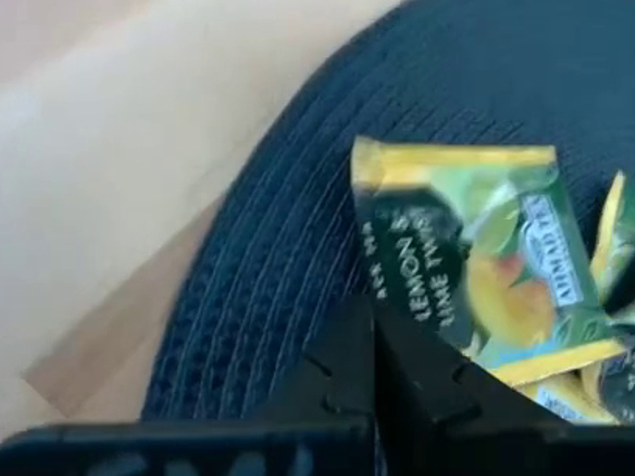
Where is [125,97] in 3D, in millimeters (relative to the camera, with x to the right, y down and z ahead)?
(-41, -30, 108)

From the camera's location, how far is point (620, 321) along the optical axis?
0.137 metres

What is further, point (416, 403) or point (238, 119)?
point (238, 119)

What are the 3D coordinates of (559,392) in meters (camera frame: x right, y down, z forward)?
(0.062, 0.040, 0.128)

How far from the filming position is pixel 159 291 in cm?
10.3

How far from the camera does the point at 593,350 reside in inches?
5.16

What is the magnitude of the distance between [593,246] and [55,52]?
0.151 m

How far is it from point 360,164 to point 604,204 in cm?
9.0

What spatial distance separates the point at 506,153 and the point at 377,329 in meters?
0.076

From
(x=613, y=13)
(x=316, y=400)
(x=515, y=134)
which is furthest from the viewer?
(x=613, y=13)

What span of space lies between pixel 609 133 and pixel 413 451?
0.489 feet

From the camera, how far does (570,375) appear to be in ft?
0.430

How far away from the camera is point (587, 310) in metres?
0.133

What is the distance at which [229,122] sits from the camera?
0.385 feet

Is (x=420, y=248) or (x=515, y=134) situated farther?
(x=515, y=134)

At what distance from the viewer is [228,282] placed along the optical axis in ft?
0.354

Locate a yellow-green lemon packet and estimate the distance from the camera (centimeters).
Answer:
(473, 249), 12.5 centimeters

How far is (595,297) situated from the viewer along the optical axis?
136 millimetres
